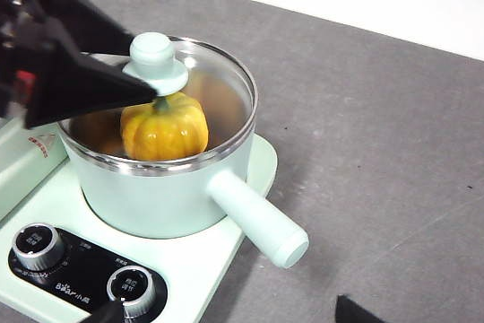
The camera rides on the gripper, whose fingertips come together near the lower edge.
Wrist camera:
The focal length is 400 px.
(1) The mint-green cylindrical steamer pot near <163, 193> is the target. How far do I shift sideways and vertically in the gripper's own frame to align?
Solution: Left: 4.8 cm; down: 2.0 cm.
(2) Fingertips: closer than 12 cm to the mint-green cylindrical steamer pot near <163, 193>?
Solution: No.
